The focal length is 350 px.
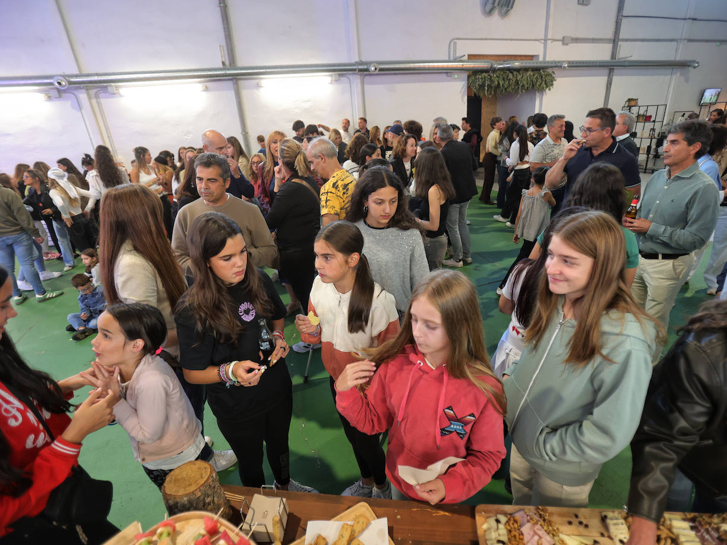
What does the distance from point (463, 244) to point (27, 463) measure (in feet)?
15.9

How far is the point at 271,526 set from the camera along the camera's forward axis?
3.79 ft

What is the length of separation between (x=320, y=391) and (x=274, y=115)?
8.41 metres

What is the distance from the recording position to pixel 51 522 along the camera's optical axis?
1173 mm

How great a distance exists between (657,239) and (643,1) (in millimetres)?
12873

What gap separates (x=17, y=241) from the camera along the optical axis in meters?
4.92

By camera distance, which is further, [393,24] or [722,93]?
[722,93]

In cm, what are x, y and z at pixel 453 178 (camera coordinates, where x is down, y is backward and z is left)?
(-129, -468, -124)

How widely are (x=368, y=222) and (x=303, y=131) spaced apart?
5.72 meters

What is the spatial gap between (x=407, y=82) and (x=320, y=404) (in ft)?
31.4

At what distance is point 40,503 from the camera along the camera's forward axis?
1.15m

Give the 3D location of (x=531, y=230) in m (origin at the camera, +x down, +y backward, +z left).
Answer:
(-0.42, -3.42, -1.70)

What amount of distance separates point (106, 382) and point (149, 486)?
142cm

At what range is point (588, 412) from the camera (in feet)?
4.21

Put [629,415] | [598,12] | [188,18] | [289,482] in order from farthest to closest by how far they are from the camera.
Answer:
[598,12], [188,18], [289,482], [629,415]

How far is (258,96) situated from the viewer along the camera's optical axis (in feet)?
30.0

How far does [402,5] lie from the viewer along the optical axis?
902cm

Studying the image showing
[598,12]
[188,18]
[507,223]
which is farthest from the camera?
[598,12]

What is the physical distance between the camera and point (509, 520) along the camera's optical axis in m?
1.17

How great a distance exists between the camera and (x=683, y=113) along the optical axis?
1171 centimetres

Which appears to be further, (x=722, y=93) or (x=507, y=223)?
(x=722, y=93)

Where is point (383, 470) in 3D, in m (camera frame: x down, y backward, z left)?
(1.14, -1.99, -0.12)
